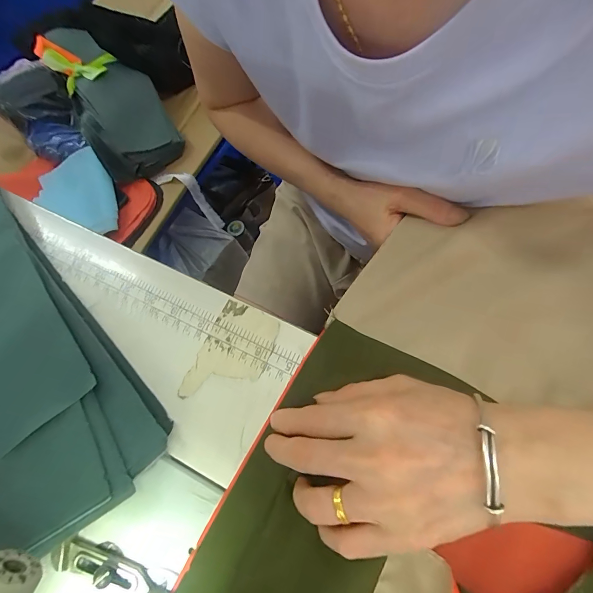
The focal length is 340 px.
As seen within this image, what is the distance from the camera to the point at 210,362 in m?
0.257

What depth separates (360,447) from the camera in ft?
0.567

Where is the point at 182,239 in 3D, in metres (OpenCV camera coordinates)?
(-0.278, -0.139, 0.819)

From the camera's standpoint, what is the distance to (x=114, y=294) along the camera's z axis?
0.281 meters

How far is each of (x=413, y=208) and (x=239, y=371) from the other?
202mm

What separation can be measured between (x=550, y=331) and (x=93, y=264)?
0.371m

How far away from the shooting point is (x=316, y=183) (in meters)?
0.360

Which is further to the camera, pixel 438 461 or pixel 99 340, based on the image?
pixel 99 340

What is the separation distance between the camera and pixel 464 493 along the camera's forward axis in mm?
163

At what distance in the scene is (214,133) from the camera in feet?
2.022

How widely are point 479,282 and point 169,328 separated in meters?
0.244

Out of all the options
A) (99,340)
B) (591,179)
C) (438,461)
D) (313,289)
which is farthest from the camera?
(313,289)

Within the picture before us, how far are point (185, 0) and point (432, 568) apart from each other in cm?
41.6

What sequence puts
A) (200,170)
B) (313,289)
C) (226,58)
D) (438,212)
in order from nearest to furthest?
(438,212)
(226,58)
(313,289)
(200,170)

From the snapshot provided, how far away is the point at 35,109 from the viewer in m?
0.560

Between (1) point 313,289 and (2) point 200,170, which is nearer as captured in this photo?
(1) point 313,289

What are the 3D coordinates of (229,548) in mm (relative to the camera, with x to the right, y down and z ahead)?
(-42, 160, 213)

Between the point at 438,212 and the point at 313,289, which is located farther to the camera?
the point at 313,289

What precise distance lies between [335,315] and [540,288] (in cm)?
16.2

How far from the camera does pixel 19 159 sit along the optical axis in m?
0.664

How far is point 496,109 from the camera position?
0.188m

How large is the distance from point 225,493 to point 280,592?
6.4 cm

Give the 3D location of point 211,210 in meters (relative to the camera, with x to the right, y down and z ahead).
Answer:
(-0.170, -0.173, 0.676)
